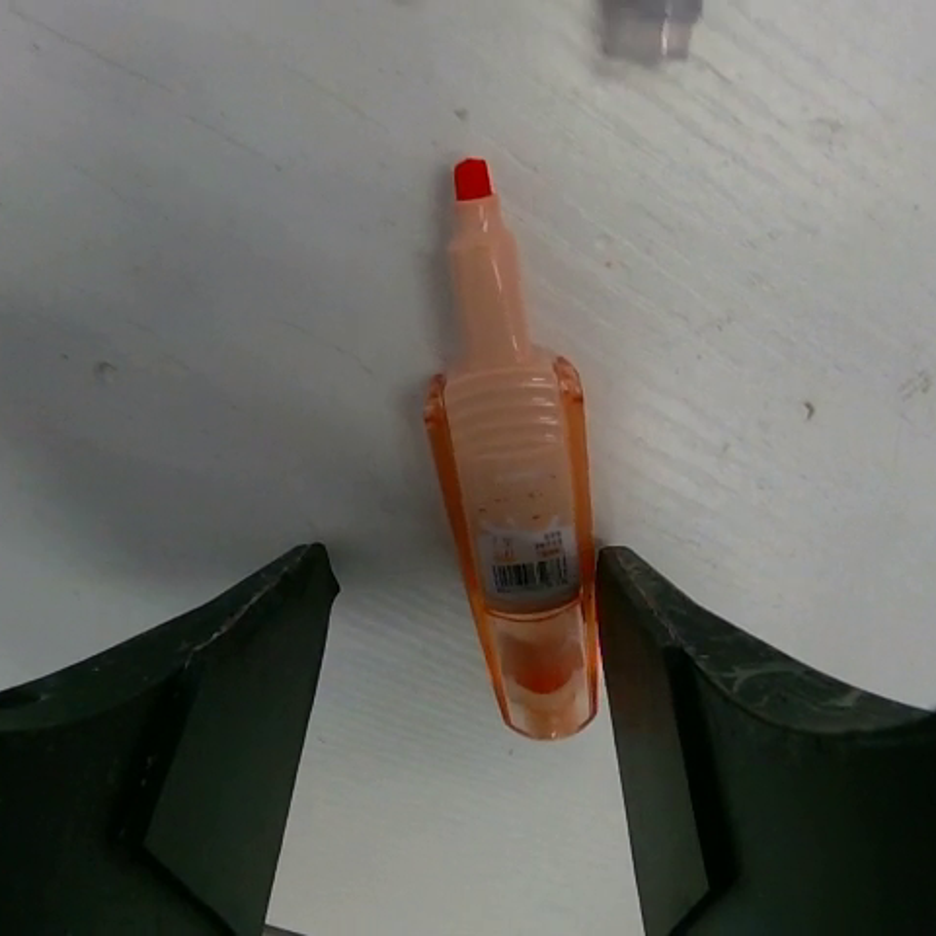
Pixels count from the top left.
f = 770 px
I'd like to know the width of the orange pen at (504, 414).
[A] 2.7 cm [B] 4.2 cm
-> A
